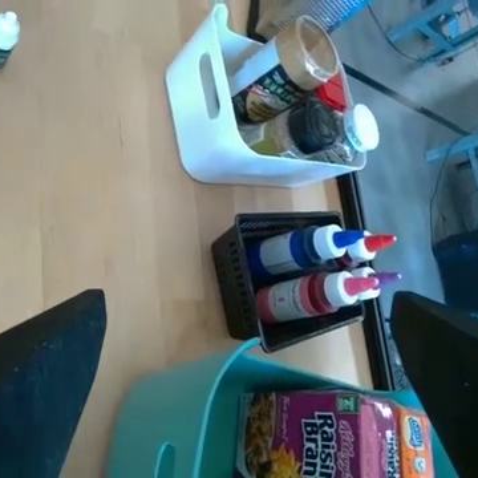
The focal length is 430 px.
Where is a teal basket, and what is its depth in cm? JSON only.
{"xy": [178, 420], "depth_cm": 22.6}
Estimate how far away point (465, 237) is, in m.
2.67
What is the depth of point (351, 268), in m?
0.39
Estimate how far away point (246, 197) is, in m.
0.44
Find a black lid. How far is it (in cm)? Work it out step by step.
Pixel: (314, 120)
Edge pixels: (299, 105), (327, 147)
Size in pixels = sqrt((327 - 299)^2 + (147 - 105)^2) = 50 px
True size ≈ 4.2 cm
Depth = focal length * true size / size in pixels = 430 * 4.2 / 50 = 36.1 cm
